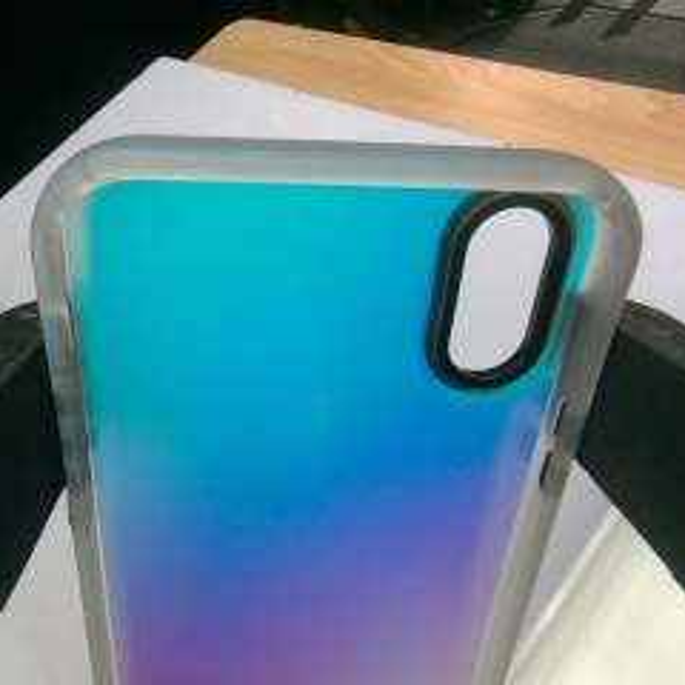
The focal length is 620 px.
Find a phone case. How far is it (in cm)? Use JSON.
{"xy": [286, 429], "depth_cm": 9.1}
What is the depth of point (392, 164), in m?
0.075
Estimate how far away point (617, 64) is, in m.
1.361
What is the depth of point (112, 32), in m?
1.218
